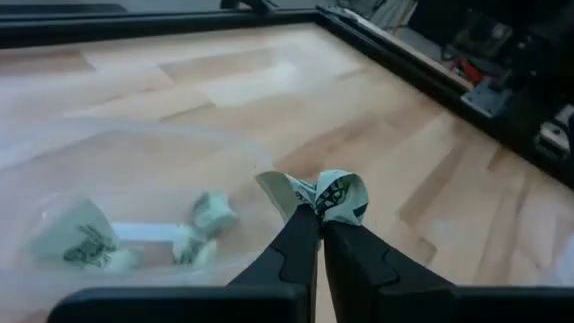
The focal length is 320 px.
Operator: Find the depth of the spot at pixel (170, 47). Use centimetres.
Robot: Around 36.4 centimetres.
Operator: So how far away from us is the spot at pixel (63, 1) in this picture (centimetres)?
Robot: Somewhere near 229.6 centimetres.
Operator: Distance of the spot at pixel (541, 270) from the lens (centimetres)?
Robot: Its depth is about 28.8 centimetres.
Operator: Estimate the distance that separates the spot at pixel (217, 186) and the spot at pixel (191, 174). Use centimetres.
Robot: My estimate is 2.1 centimetres.
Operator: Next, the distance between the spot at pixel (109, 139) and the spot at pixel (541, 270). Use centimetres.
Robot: Looks like 38.5 centimetres.
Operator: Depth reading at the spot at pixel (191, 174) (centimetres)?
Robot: The depth is 24.1 centimetres.
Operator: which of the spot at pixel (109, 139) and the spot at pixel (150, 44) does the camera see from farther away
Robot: The spot at pixel (150, 44).
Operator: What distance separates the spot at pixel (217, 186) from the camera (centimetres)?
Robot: It's roughly 24.0 centimetres from the lens.
